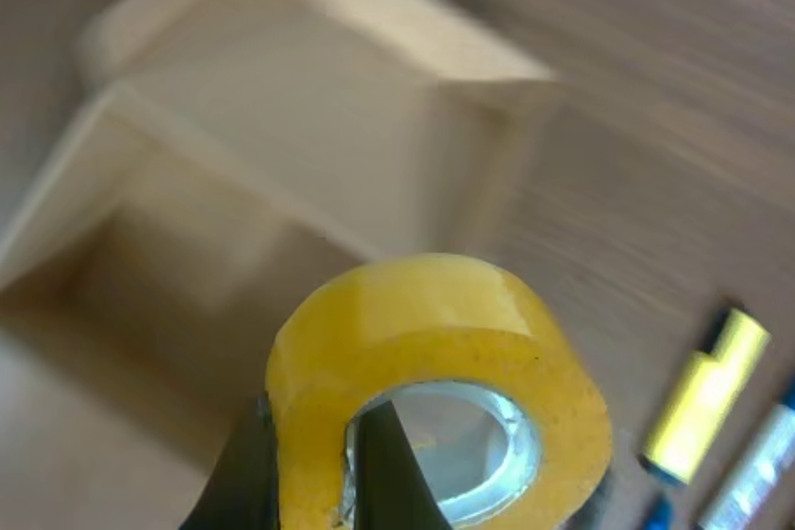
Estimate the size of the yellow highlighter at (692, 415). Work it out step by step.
Actual size ≈ 11.8 cm
Endpoints: (658, 477), (749, 316)
Size in the image = √((749 - 658)² + (477 - 316)²) = 185 px
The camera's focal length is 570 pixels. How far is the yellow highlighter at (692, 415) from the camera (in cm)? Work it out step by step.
Distance = focal length · actual size / size in the image = 570 · 11.8 / 185 = 36.4 cm
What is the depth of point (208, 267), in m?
0.375
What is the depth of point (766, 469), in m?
0.357
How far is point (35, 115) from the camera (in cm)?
38.2
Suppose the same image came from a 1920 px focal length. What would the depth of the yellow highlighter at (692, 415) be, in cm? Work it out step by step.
Distance = focal length · actual size / size in the image = 1920 · 11.8 / 185 = 122.5 cm
